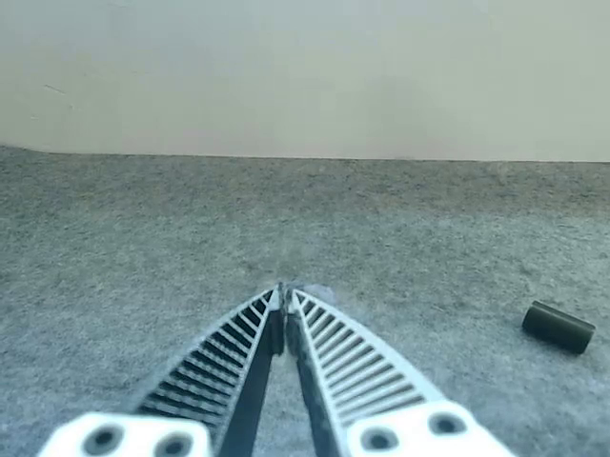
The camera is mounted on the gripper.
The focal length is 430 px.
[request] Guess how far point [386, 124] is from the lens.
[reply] Looks like 442 mm.
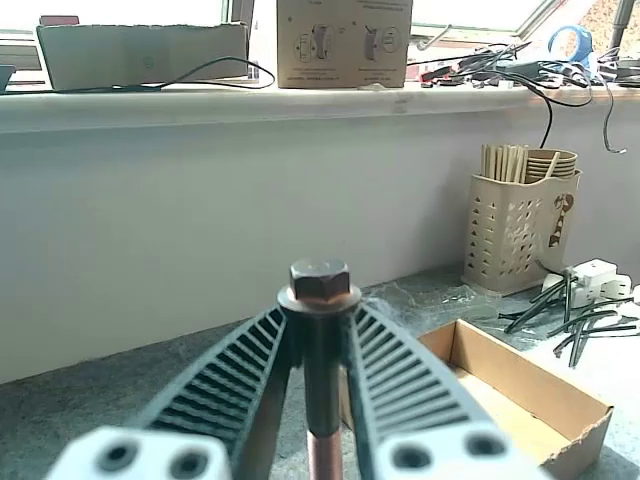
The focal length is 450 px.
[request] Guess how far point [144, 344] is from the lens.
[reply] Looks like 500 mm.
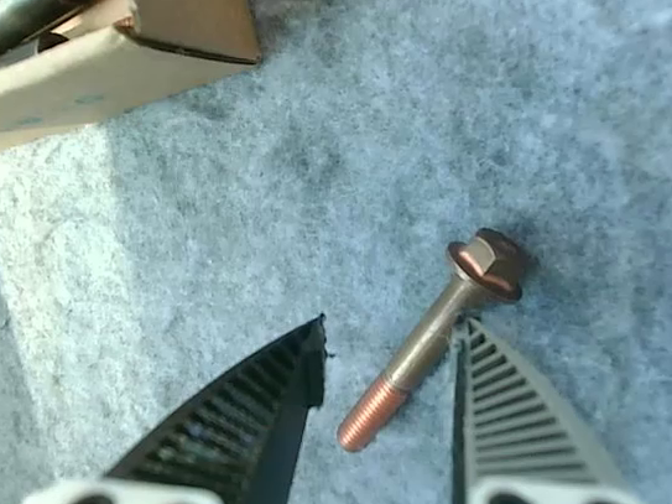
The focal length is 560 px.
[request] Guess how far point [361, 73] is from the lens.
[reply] Looks like 141 mm.
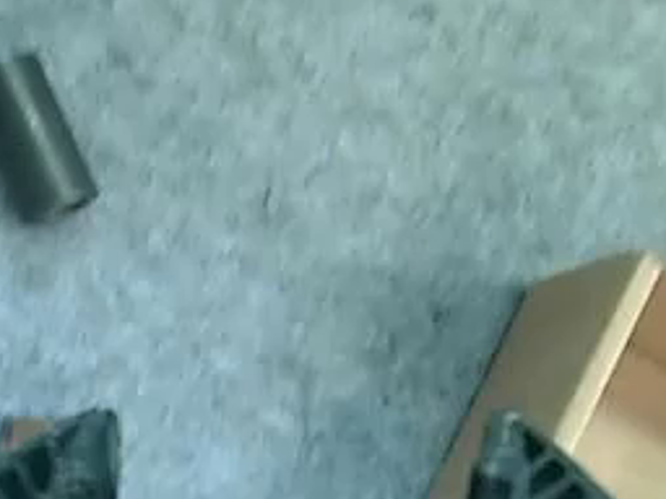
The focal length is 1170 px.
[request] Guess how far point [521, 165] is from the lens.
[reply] Looks like 287 mm.
